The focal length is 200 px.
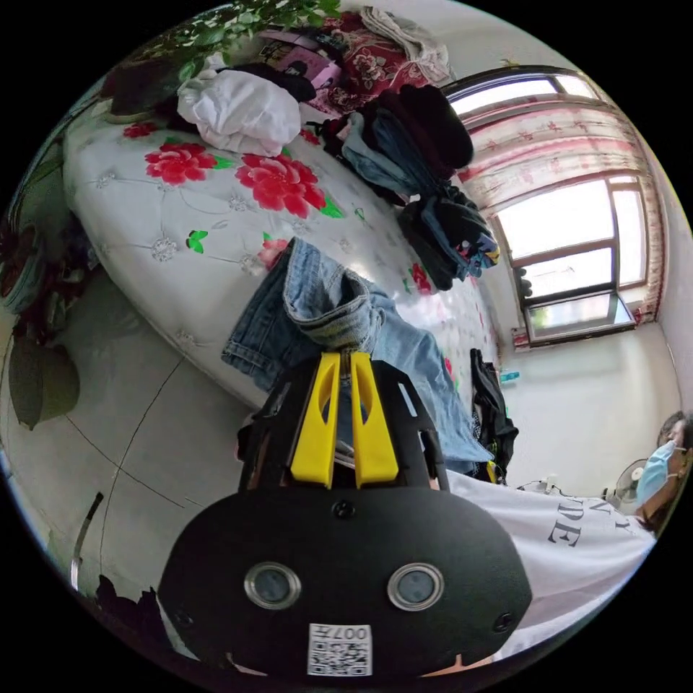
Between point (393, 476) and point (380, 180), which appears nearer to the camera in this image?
point (393, 476)

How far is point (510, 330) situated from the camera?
231.5cm

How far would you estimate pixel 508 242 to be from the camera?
1.70 meters

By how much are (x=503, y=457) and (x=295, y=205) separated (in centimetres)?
138.1

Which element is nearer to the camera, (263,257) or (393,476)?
(393,476)

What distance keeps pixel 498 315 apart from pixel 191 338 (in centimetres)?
298.4

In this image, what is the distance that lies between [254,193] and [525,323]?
3.04 m

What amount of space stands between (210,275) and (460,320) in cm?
114.9

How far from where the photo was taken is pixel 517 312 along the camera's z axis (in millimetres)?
2054

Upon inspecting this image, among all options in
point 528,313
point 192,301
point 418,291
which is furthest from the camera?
point 528,313

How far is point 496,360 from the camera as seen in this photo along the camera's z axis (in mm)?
2128

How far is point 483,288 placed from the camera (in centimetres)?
203.6

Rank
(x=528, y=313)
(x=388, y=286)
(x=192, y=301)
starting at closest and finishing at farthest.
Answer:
(x=192, y=301) → (x=388, y=286) → (x=528, y=313)

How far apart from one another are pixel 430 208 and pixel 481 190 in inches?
60.53

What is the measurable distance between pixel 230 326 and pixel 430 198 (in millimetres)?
771

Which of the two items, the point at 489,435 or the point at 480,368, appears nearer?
the point at 489,435

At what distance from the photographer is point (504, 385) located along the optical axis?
2.18 metres

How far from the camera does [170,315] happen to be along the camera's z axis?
7.93 inches

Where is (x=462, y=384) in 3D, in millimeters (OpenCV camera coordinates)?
(550, 162, 903)

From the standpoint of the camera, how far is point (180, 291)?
0.20m

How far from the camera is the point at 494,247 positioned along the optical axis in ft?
1.82

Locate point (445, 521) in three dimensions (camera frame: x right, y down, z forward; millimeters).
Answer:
(27, 48, 42)

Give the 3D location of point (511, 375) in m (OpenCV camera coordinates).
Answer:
(2.047, 0.302, 2.092)
